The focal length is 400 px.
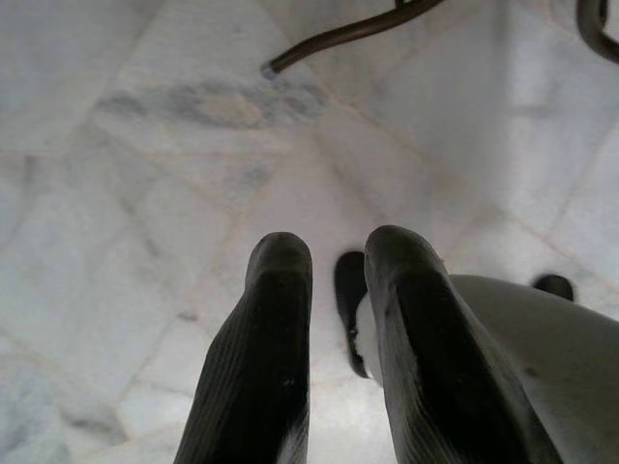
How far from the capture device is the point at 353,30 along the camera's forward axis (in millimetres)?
501

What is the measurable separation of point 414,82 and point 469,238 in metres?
0.256

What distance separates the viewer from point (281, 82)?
622mm

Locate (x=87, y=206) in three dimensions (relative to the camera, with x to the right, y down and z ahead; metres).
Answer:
(-0.369, -0.041, 0.643)

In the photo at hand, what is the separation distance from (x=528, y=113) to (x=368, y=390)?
494 mm

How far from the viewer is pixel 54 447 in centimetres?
63.7

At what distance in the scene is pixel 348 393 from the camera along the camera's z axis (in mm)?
611

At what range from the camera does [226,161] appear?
24.69 inches

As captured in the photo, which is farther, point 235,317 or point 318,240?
point 318,240

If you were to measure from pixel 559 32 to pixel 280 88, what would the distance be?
43.7 centimetres

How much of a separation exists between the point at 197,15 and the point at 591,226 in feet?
2.305

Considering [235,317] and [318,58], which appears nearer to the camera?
[235,317]

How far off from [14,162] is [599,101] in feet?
3.085

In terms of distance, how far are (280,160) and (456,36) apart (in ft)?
1.097

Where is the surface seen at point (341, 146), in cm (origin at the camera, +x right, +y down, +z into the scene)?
(4.6, -13.3, 61.7)

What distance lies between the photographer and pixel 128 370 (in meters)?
0.632

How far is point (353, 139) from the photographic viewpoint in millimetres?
616

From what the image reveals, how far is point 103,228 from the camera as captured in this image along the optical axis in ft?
2.101

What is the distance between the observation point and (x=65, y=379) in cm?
63.8

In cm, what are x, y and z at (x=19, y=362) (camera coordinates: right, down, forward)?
(-48.0, 21.6, 64.3)

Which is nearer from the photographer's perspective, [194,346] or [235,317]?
[235,317]
